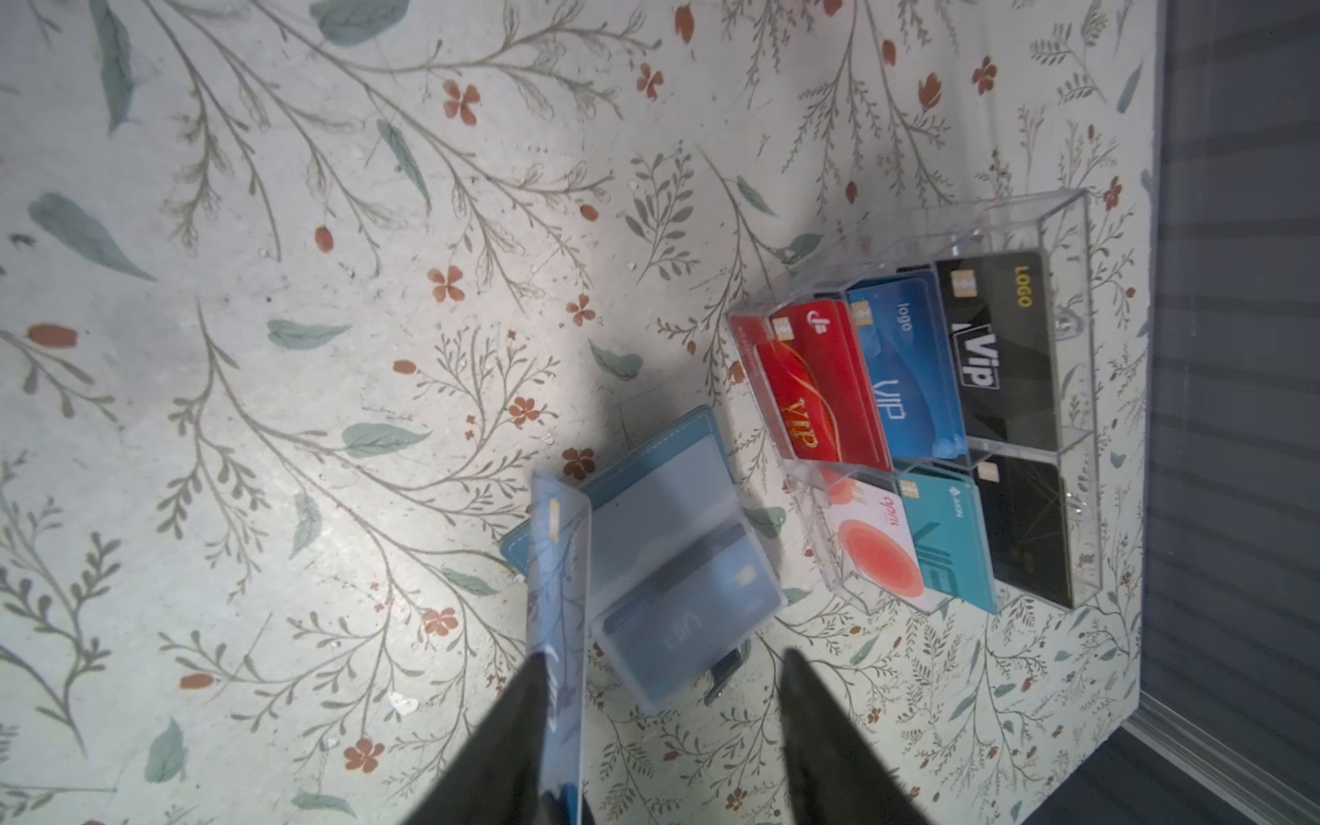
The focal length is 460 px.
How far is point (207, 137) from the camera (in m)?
0.151
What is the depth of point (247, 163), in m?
0.156
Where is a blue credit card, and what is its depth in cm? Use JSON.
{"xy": [896, 307], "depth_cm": 19.3}
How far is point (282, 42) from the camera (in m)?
0.152
